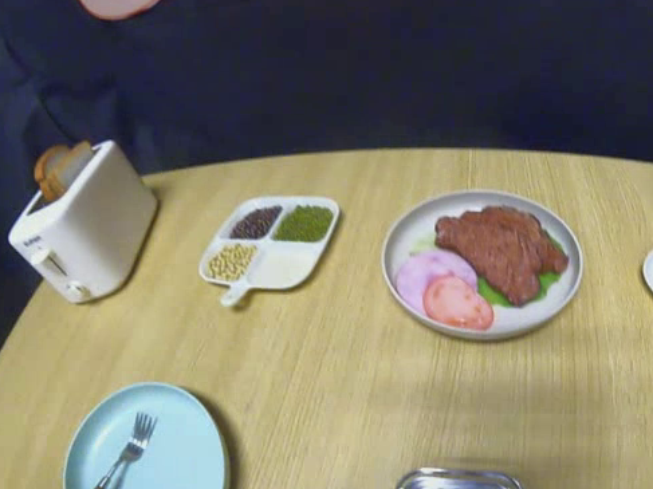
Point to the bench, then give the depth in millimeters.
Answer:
(610,411), 272 millimeters

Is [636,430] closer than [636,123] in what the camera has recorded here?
Yes

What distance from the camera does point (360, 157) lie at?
2.195 ft

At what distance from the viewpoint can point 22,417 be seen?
45.1cm

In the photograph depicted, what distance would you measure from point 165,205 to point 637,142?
2.537 feet

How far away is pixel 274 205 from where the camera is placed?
23.75 inches

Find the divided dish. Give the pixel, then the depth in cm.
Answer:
[270, 243], 53.6 cm

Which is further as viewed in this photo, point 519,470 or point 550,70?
point 550,70

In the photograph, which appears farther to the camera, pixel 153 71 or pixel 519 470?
pixel 153 71

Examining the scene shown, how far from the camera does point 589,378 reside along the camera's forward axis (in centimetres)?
30.1

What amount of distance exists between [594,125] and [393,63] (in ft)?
1.04

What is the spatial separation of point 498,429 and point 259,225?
0.40 meters

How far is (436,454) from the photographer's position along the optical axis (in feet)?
0.97

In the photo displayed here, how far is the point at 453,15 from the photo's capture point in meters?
0.52

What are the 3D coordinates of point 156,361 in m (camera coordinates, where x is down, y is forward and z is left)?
(0.142, 0.459, 0.198)

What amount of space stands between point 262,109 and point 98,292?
1.490ft

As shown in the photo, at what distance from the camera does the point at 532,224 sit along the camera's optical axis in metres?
0.42

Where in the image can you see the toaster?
(85, 221)

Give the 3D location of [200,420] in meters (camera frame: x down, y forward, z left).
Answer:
(0.182, 0.370, 0.124)

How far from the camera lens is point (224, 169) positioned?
761 mm

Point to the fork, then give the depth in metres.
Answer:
(107,481), 0.330 metres
